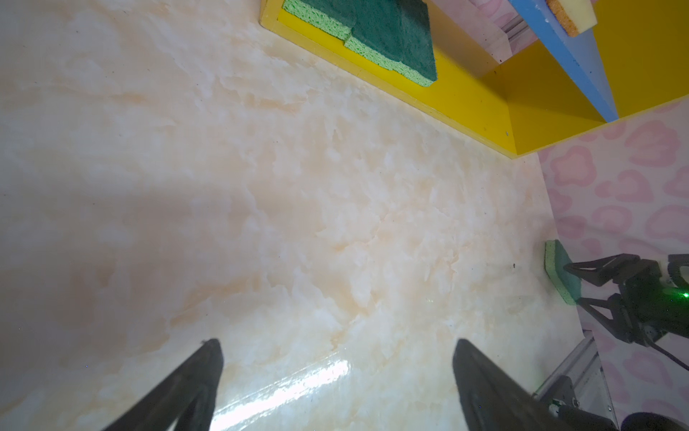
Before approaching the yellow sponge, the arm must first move 23.9cm to the right and 14.7cm up.
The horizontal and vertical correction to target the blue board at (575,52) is 26.8cm to the right and 11.8cm up.
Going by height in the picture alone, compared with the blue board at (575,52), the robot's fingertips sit lower.
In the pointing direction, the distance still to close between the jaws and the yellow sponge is 23.1cm.
